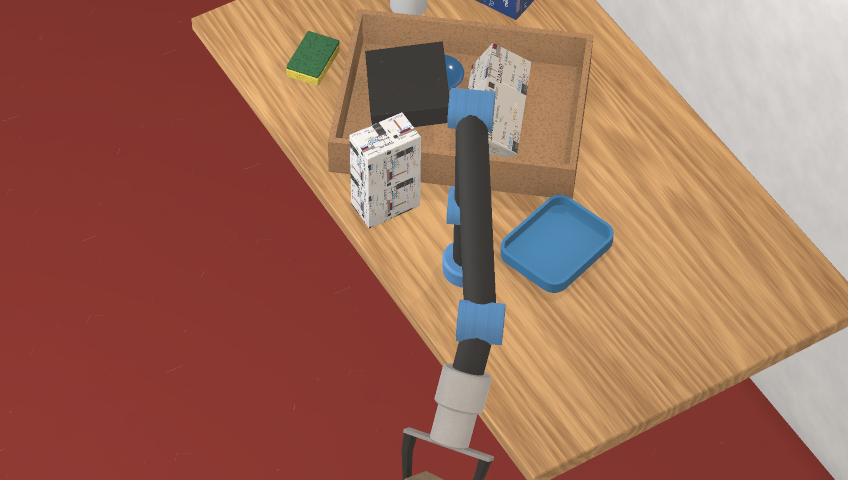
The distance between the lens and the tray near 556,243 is 3.76 metres.
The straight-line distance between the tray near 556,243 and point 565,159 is 0.18 metres.
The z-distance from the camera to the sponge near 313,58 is 3.97 metres.
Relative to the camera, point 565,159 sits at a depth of 3.87 metres.
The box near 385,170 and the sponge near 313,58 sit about 0.37 metres from each other.
